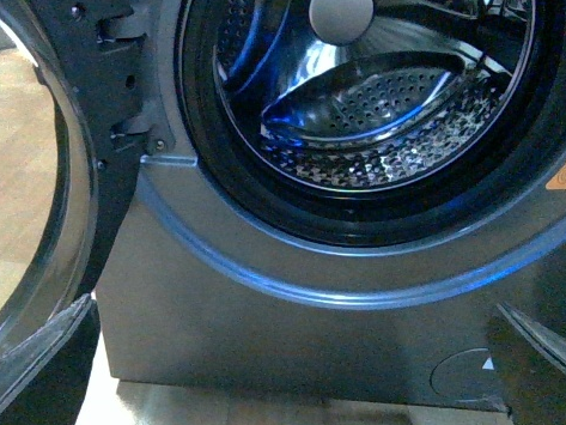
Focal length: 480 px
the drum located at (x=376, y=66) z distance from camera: 34 inches
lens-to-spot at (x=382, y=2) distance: 32 inches
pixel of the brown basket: no brown basket visible
